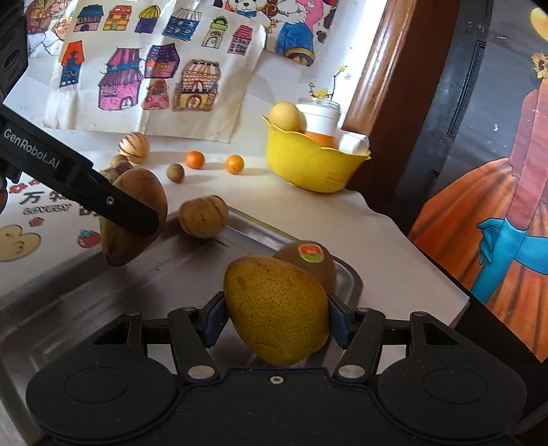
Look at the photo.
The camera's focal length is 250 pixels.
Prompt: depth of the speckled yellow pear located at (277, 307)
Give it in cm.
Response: approx. 11 cm

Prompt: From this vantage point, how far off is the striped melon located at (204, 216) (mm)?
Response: approx. 232 mm

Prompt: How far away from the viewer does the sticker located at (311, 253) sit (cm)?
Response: approx. 19 cm

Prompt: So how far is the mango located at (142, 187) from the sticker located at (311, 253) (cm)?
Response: approx. 13 cm

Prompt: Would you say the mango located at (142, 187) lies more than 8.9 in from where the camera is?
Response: no

